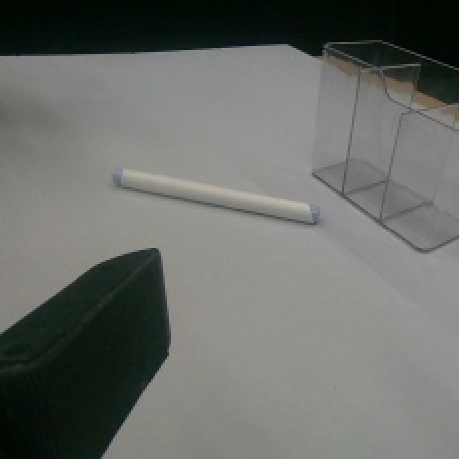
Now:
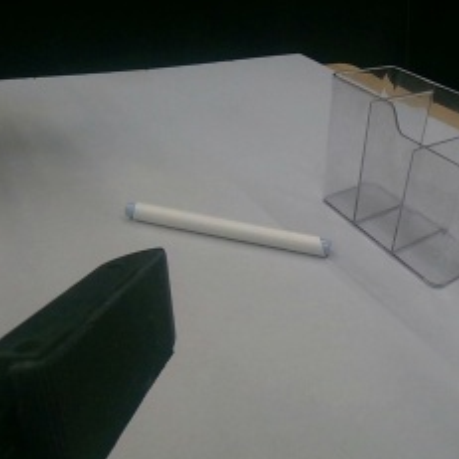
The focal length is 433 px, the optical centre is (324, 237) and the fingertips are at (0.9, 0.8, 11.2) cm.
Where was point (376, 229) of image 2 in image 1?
[364, 200]
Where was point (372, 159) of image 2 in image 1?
[360, 138]
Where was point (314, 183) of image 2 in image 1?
[303, 159]
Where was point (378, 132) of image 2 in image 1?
[367, 101]
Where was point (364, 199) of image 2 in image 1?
[352, 174]
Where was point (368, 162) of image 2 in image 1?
[356, 139]
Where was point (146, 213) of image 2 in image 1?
[133, 179]
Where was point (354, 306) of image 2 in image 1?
[343, 269]
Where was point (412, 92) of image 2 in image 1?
[400, 63]
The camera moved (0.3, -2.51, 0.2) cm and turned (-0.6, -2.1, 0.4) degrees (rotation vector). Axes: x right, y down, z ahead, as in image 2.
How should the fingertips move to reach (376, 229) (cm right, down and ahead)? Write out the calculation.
In image 1: (364, 200)
Lens distortion: small
With the camera's turn undone = (364, 200) rotated by (0.6, 2.1, -0.4) degrees = (380, 195)
Shift in y = 195 - 229 = -34 px
Pixels from centre = 195 - 237 = -42 px
Depth = (focal length · move down - pixels from centre · move ahead) / shift = (433 · (-2.51) - (-42) · 0.2) / (-34) = (-1086.83 - (-8.4)) / (-34) = -1078.43 / (-34) = 31.7 cm
Right of the camera = (x - centre x) · depth / focal length = (376 - 324) · 31.7 / 433 = 3.8 cm
Down from the camera = (y - centre y) · depth / focal length = (229 - 237) · 31.7 / 433 = -0.6 cm
Offset = (right, down, depth) - fingertips = (3.8, -0.6, 31.7) - (0.9, 0.8, 11.2) = (2.9, -1.4, 20.5) cm
If I closed now, would that point be between the fingertips? no
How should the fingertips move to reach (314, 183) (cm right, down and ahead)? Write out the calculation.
In image 1: (303, 159)
Lens distortion: small
With the camera's turn undone = (303, 159) rotated by (0.6, 2.1, -0.4) degrees = (318, 154)
Shift in y = 154 - 183 = -29 px
Pixels from centre = 154 - 237 = -83 px
Depth = (focal length · move down - pixels from centre · move ahead) / shift = (433 · (-2.51) - (-83) · 0.2) / (-29) = (-1086.83 - (-16.6)) / (-29) = -1070.23 / (-29) = 36.9 cm
Right of the camera = (x - centre x) · depth / focal length = (314 - 324) · 36.9 / 433 = -0.9 cm
Down from the camera = (y - centre y) · depth / focal length = (183 - 237) · 36.9 / 433 = -4.6 cm
Offset = (right, down, depth) - fingertips = (-0.9, -4.6, 36.9) - (0.9, 0.8, 11.2) = (-1.8, -5.4, 25.7) cm
If I closed now, would that point be between the fingertips? no
